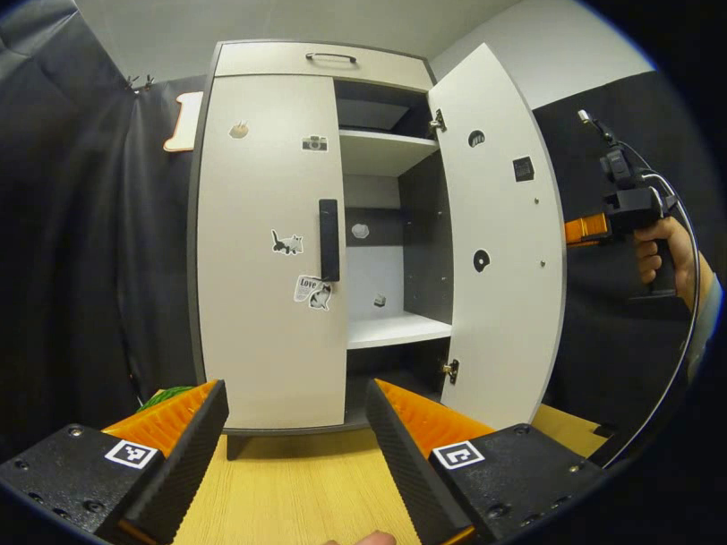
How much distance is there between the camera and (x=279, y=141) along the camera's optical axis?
1.380ft

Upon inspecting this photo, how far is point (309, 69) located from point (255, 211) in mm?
371

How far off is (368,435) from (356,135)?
76.2cm

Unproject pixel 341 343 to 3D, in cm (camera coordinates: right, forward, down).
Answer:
(-3.3, 46.8, 13.5)

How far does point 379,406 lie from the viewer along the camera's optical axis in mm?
133

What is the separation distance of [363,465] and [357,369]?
309 millimetres

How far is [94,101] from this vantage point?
1.283 ft

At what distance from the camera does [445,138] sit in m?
0.508

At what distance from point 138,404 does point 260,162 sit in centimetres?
95.3

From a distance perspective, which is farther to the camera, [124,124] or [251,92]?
[124,124]

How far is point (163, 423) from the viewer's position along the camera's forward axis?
0.080 metres

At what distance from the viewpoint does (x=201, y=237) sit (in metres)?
0.385

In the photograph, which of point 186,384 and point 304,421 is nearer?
point 304,421

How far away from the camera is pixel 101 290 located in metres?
0.557

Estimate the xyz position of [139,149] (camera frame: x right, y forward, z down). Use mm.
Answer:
(-715, 645, -468)

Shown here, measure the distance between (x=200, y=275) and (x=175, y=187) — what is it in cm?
54.0

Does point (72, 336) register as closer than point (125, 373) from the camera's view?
Yes

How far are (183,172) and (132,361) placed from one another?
0.734 meters

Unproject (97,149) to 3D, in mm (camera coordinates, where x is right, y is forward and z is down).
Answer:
(-745, 479, -414)

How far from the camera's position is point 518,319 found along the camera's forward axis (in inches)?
15.16

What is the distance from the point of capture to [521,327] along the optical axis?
379 mm
